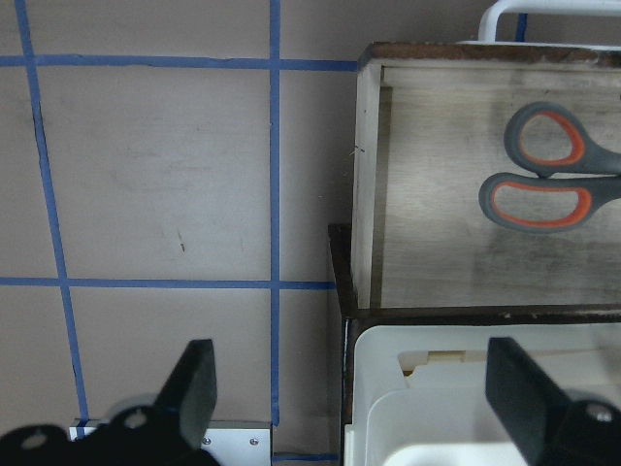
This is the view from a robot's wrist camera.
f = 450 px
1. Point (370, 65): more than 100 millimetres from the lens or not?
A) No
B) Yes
B) Yes
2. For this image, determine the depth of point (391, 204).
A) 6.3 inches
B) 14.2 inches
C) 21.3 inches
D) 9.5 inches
B) 14.2 inches
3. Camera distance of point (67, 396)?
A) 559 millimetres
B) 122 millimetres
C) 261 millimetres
A) 559 millimetres
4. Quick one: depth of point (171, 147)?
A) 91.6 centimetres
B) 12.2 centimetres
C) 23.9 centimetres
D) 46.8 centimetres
D) 46.8 centimetres
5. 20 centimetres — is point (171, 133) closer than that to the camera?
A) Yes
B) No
B) No
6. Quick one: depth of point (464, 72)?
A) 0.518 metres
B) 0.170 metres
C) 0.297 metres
C) 0.297 metres
